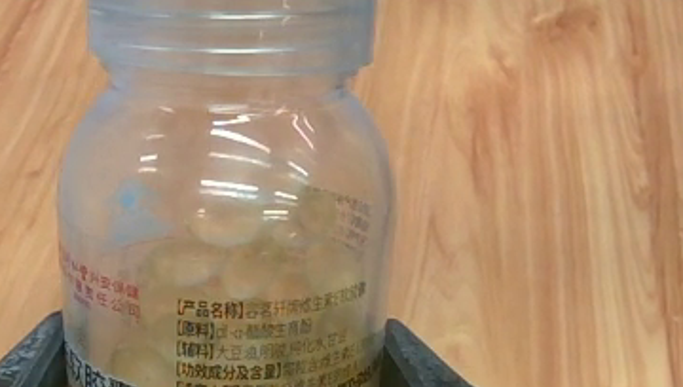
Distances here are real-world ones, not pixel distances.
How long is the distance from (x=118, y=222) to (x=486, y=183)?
0.403 metres

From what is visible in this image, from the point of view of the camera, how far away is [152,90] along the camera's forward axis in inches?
3.89

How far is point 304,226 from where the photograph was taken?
0.102 metres

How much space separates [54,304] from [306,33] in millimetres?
404

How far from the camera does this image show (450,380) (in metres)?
0.115

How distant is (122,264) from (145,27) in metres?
0.029

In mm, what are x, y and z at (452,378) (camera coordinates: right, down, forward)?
(15, 26, 116)

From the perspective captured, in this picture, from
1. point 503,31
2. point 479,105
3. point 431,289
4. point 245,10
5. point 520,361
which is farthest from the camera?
point 503,31

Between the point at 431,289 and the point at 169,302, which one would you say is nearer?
the point at 169,302

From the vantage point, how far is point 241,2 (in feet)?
0.310

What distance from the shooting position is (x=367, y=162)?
0.112 meters

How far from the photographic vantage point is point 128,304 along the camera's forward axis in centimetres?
10.2

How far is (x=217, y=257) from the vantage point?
0.099m

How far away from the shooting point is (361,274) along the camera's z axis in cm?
11.2

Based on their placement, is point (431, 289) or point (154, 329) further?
point (431, 289)

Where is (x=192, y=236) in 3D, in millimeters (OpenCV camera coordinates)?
(-18, 5, 99)

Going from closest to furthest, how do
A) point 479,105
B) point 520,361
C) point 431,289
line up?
point 520,361, point 431,289, point 479,105

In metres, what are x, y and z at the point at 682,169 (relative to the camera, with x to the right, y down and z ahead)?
(0.187, -0.012, 0.484)

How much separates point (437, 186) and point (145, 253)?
0.397 meters

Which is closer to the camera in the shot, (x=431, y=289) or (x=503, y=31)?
(x=431, y=289)

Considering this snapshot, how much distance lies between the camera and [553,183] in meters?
0.485

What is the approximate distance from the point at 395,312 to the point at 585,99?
0.605 ft

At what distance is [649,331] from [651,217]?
6.9 centimetres
